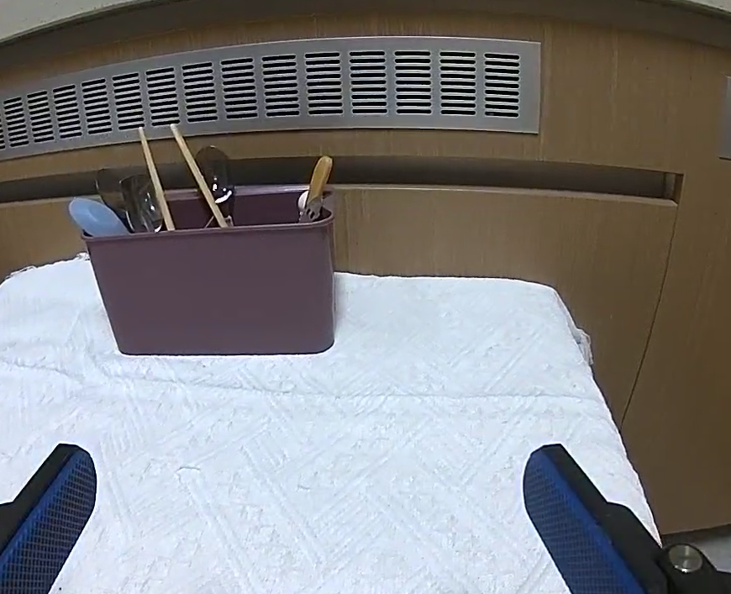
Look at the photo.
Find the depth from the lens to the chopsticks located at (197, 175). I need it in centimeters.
I'd say 38.7cm.
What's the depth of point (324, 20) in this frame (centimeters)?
Looks like 38.3cm.
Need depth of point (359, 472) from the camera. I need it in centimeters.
Roughly 28.1cm.
